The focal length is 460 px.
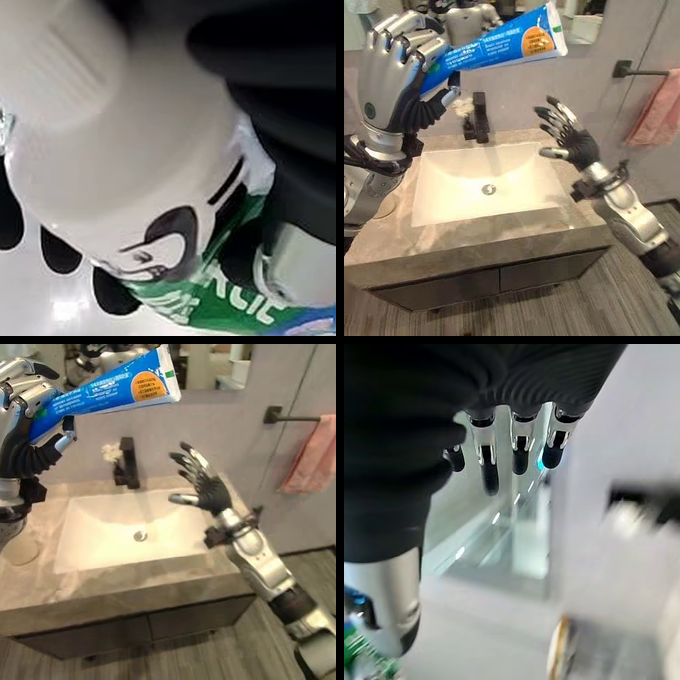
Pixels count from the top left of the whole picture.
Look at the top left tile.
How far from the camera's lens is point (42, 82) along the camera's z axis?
71 mm

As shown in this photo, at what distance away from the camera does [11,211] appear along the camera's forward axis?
0.584 feet

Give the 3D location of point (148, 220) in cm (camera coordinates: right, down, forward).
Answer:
(-0.4, 1.0, 8.9)

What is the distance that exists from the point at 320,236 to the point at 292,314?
69mm

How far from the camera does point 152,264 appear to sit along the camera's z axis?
9.9 centimetres

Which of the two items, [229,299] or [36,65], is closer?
[36,65]

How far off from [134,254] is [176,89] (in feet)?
0.113

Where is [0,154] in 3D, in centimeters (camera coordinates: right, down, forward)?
(-6.6, -0.6, 17.5)

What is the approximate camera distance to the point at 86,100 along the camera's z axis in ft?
0.248

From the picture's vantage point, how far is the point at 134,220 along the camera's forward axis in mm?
88

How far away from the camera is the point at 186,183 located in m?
0.090

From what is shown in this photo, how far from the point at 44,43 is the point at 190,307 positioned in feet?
0.298

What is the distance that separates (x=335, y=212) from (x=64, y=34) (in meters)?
0.053

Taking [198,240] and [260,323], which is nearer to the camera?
[198,240]

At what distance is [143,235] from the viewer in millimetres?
90

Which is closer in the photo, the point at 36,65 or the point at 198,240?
the point at 36,65

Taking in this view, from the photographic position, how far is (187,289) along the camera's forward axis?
0.406ft
